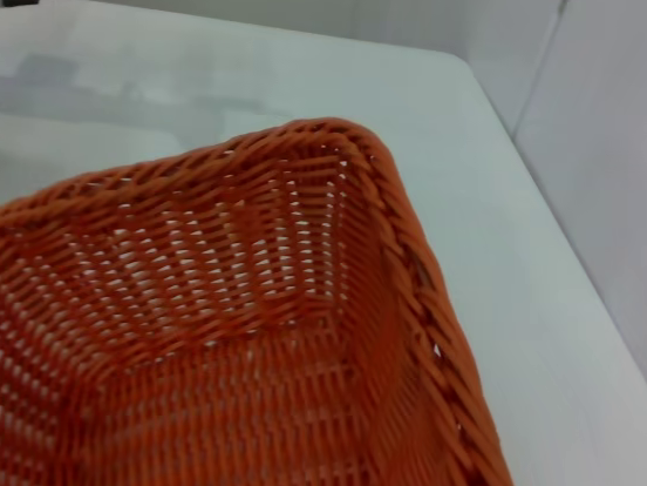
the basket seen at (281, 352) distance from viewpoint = 41.8 cm.
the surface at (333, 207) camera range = 38.7 cm.
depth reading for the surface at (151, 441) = 37.1 cm.
